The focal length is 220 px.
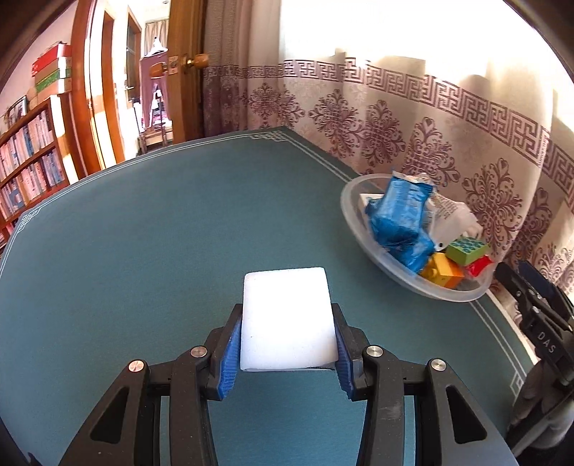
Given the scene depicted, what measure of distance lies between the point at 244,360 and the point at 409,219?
0.18 m

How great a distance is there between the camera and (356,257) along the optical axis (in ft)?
0.76

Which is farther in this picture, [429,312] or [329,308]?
[429,312]

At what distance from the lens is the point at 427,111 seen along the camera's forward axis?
225mm

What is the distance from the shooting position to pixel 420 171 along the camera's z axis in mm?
294

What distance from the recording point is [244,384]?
0.14 meters

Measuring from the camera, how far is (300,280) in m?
0.11

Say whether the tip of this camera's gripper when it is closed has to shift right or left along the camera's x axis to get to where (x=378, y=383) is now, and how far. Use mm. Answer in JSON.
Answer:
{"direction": "right", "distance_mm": 30}

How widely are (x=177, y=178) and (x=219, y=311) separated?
0.25 meters

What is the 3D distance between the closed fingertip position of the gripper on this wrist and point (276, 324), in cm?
3.1

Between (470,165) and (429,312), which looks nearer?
(429,312)

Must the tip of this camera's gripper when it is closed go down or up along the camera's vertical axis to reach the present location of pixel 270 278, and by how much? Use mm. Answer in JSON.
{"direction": "up", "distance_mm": 21}

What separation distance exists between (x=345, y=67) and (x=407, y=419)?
477 mm

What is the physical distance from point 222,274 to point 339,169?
28.3 centimetres

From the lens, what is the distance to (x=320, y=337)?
0.10m

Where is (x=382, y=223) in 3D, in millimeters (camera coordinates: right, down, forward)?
(84, -25, 184)

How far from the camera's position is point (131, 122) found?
1.90 metres

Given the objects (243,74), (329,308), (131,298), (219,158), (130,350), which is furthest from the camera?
(243,74)

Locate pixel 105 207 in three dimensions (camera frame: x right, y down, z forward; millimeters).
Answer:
(-291, -72, 256)

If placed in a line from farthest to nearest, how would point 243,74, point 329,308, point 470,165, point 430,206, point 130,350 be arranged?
point 243,74 > point 470,165 > point 430,206 > point 130,350 > point 329,308

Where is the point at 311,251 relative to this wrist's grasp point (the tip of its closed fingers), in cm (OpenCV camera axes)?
(2.4, -3.5, 10.1)

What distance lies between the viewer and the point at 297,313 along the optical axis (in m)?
0.10

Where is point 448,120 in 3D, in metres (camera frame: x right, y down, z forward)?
(0.235, -0.194, 0.216)

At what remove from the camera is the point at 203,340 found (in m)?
0.16

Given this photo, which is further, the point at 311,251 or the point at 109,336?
the point at 311,251

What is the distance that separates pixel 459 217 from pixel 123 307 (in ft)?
1.16

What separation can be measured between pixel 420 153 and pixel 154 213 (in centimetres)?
39.6
